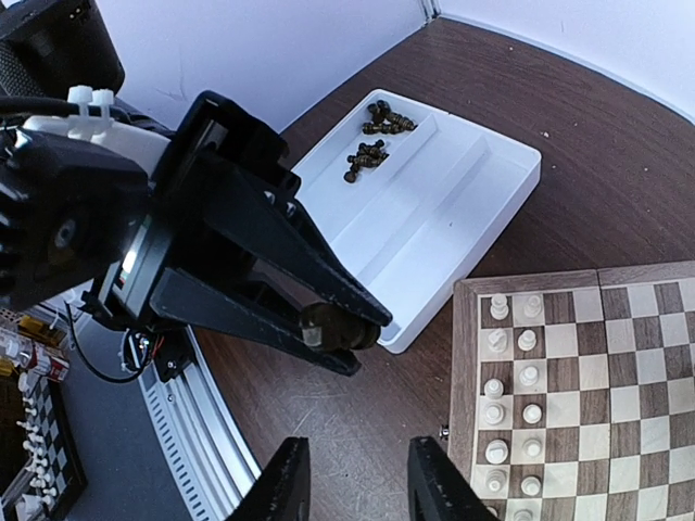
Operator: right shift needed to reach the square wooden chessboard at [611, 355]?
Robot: Yes.
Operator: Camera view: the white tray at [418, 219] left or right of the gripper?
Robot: right
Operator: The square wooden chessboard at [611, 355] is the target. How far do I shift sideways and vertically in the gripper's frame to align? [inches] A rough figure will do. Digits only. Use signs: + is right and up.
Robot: [9, -4]
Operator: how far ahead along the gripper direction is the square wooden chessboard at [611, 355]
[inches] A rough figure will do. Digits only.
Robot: 6
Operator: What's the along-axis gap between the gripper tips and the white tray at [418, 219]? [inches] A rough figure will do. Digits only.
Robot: 13
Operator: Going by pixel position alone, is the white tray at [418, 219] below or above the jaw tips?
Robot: Above.
